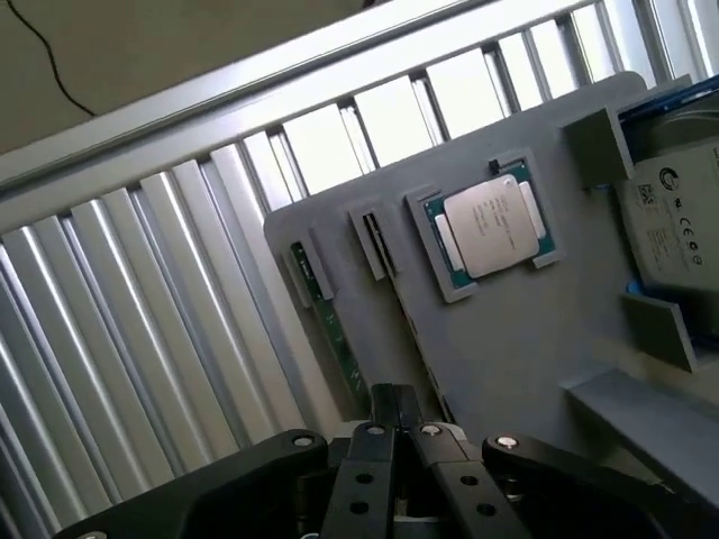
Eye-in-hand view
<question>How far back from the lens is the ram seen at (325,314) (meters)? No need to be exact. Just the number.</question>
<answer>0.21</answer>
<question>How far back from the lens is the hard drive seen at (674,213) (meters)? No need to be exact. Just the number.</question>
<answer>0.19</answer>
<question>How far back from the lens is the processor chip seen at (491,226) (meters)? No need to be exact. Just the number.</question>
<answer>0.22</answer>
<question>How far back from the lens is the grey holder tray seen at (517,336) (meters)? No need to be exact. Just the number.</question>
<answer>0.23</answer>
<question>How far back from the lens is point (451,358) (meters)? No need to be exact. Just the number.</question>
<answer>0.24</answer>
